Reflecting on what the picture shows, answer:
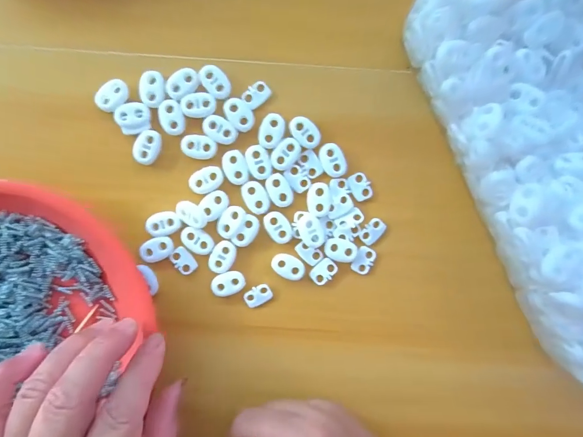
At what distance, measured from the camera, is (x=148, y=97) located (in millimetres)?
219

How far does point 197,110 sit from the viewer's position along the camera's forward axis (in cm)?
22.0

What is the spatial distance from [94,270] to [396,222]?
0.205m

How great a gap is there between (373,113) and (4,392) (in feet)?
0.875

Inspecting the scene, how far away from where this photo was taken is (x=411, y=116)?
24.4cm

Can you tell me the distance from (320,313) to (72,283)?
0.167m

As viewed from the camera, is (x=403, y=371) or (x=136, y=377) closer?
(x=136, y=377)

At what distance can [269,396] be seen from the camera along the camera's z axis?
24.9 centimetres

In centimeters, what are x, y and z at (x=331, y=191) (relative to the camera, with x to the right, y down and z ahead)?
(2.6, -1.8, 23.2)

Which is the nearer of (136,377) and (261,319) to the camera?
(136,377)

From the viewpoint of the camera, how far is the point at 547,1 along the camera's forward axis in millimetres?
202

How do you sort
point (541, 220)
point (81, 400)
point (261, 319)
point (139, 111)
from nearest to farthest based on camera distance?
1. point (81, 400)
2. point (541, 220)
3. point (139, 111)
4. point (261, 319)

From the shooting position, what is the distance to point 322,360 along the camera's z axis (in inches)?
9.84

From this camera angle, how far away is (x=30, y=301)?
8.65 inches

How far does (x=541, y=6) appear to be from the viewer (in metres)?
0.203

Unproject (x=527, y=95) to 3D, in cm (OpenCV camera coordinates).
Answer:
(13.9, -7.3, 21.2)

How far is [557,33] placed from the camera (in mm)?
210

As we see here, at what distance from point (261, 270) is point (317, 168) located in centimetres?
7.8

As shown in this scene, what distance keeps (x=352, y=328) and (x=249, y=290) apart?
7.7 centimetres

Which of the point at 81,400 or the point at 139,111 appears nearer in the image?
the point at 81,400

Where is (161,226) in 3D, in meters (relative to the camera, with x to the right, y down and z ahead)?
(-0.085, 0.005, 0.224)

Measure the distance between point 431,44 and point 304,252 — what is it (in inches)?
5.66

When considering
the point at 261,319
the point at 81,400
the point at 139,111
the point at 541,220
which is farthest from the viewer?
the point at 261,319
